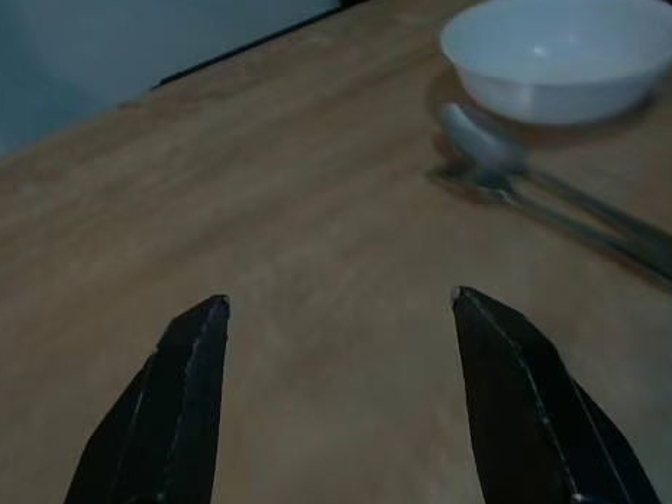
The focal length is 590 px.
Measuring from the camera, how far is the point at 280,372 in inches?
10.66

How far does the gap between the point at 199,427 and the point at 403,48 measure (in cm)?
47.3

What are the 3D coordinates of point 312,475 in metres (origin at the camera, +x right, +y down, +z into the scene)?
(-0.010, 0.088, 0.234)

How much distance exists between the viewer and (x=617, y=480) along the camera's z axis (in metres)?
0.068

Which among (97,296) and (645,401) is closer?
(645,401)

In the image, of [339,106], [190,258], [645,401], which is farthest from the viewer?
[339,106]

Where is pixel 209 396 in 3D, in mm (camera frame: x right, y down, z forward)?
(-20, 23, 92)

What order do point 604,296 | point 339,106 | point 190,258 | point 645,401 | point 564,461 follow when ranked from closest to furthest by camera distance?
point 564,461 → point 645,401 → point 604,296 → point 190,258 → point 339,106

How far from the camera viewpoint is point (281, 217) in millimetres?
355

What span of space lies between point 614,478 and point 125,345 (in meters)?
0.266

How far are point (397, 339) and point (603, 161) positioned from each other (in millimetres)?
176

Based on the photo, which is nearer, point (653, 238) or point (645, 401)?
point (645, 401)

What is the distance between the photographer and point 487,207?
338 millimetres

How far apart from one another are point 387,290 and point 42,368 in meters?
0.178

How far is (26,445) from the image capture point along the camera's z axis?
0.258 meters

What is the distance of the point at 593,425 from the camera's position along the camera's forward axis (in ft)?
0.245

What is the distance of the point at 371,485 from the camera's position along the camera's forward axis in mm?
228

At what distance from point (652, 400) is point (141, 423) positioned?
0.741 ft

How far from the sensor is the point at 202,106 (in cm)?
47.3

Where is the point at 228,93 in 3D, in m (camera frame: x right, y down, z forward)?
(-0.090, -0.133, 0.485)

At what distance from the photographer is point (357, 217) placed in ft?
1.136

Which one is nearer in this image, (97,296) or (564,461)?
(564,461)
